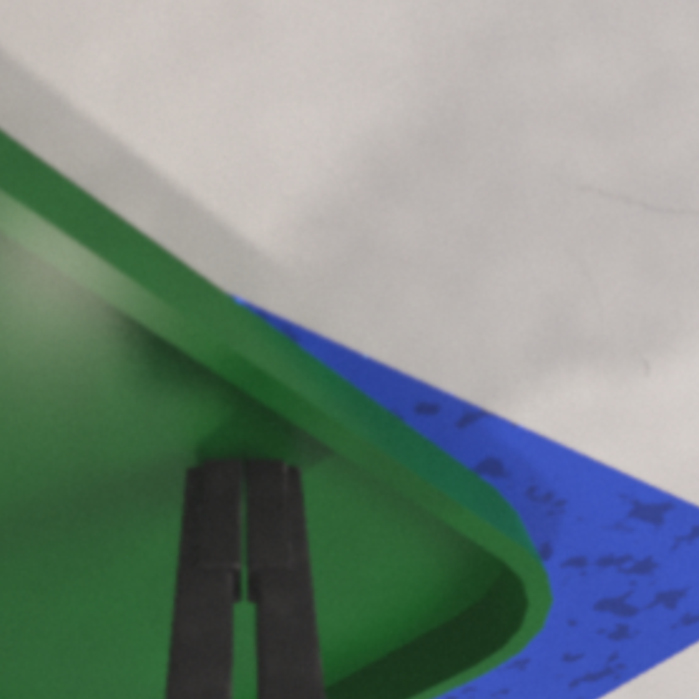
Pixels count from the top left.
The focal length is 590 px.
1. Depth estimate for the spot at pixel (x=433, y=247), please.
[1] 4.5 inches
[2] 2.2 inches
[1]
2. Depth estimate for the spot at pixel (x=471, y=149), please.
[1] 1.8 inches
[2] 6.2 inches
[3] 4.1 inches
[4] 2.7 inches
[3]
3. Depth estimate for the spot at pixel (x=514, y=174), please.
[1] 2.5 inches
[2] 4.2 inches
[2]
